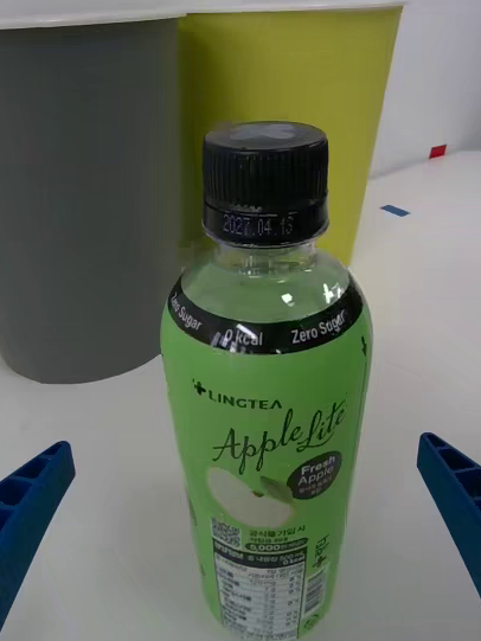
1. depth of the spot at pixel (281,540)
Spell it out.
One hundred fifty millimetres
2. What's the camera's distance to the spot at pixel (242,186)? Spell it out.
One hundred two millimetres
3. distance from camera to the spot at pixel (170,77)? Spell it out.
Two hundred seventy-seven millimetres
4. Find the distance between the spot at pixel (462,71) and the camera. Spell it out.
Seven hundred one millimetres
